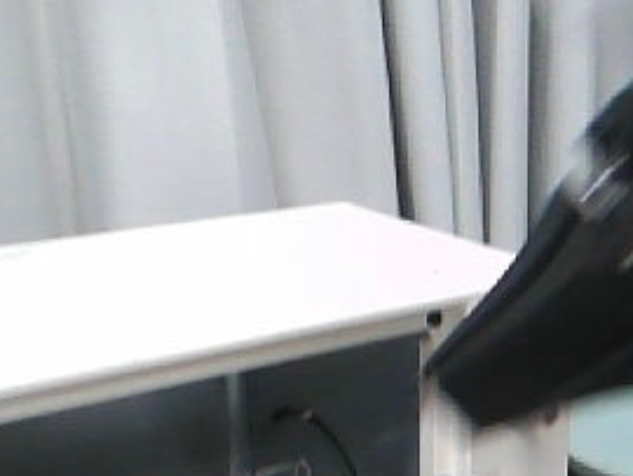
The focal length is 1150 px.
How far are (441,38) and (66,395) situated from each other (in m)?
0.470

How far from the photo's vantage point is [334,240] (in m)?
0.575

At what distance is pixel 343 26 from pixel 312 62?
32 mm

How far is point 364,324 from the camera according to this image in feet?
1.534

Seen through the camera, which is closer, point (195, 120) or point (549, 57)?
point (195, 120)

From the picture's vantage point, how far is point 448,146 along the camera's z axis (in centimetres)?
82.6

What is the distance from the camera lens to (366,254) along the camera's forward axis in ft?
1.796

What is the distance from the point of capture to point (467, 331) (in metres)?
0.300

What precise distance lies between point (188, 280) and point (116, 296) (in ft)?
0.112

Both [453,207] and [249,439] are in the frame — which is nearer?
[249,439]

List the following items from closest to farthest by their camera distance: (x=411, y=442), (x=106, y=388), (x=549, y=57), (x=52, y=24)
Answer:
(x=106, y=388) < (x=411, y=442) < (x=52, y=24) < (x=549, y=57)

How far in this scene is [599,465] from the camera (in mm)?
736

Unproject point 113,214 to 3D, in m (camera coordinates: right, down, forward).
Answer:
(-0.124, -0.014, 0.724)

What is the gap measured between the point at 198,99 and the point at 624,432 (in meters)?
0.386

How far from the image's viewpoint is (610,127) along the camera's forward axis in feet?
0.946

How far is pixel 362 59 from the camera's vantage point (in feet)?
2.618

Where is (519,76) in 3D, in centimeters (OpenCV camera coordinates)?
(14.8, -11.9, 83.6)

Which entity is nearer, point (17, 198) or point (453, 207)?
point (17, 198)

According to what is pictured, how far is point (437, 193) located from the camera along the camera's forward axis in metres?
0.827

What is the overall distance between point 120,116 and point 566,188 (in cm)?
44.9

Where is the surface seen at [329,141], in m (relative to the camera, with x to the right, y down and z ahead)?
(0.009, -0.067, 0.804)

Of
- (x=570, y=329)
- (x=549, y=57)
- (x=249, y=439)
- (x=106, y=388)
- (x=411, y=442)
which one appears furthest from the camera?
(x=549, y=57)

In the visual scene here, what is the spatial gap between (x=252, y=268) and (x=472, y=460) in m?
0.132
